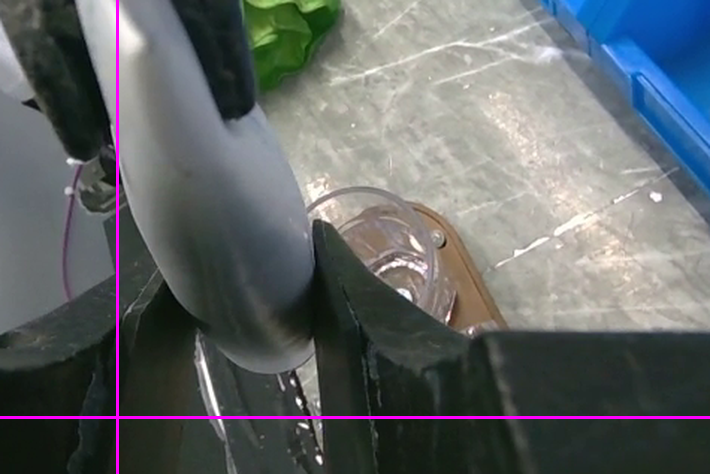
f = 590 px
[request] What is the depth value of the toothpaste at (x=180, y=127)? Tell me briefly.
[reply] 7.1 centimeters, roughly.
